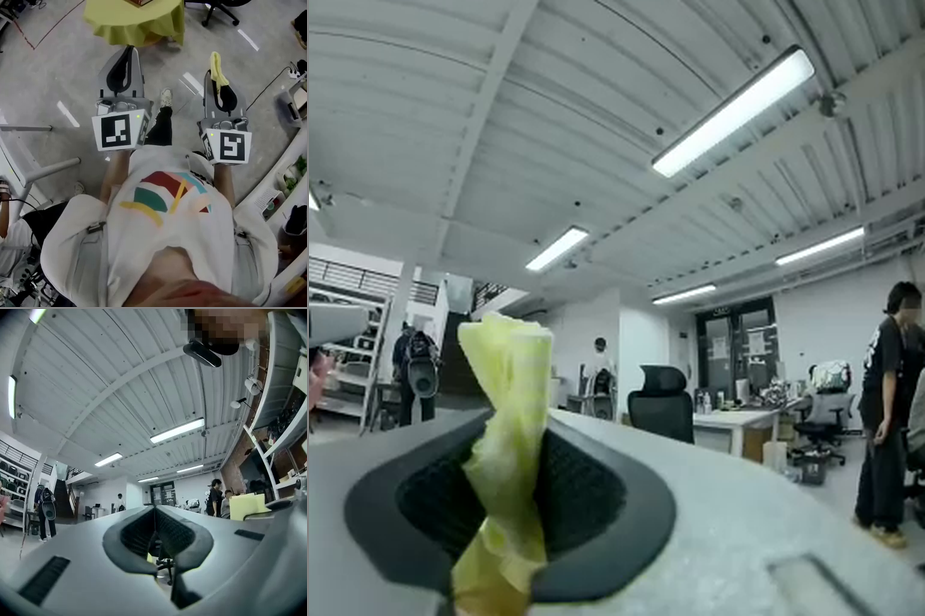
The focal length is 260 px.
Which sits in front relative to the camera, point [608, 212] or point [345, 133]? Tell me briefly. The nearer one is point [345, 133].
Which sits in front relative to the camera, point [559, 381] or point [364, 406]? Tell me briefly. The nearer one is point [364, 406].
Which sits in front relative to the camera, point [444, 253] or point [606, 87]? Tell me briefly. The nearer one is point [606, 87].
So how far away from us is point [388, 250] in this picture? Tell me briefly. The camera is 2.87 meters from point [388, 250].
